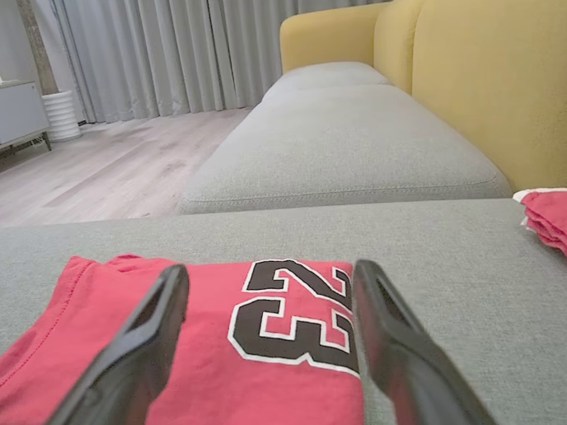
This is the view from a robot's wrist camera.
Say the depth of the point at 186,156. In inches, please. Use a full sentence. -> The depth of the point at 186,156 is 90.3 in.
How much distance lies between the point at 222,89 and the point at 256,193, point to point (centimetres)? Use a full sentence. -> A string stretched from the point at 222,89 to the point at 256,193 would measure 322.5 cm.
